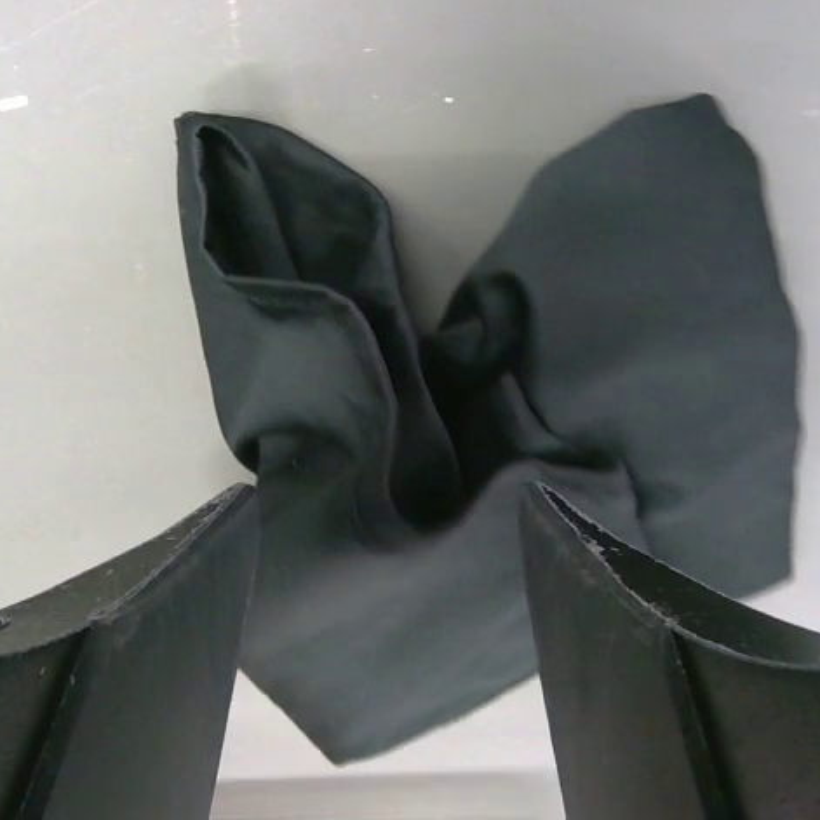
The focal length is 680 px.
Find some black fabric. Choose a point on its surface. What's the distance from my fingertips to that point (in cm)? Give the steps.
Where the fingertips would meet: at (386, 500), depth ≈ 14.9 cm
Black fabric: at (610, 357), depth ≈ 18.4 cm
Ahead = object depth − fingertip depth = 18.4 − 14.9 = 3.5 cm
Right of the fingertips ≈ 5.9 cm
Down from the fingertips ≈ -3.4 cm
Total distance = √(ahead² + right² + down²) = √(3.5² + 5.9² + (-3.4)²) = 7.7 cm
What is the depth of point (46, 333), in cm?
22.7
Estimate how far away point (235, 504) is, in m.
0.13
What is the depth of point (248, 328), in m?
0.20
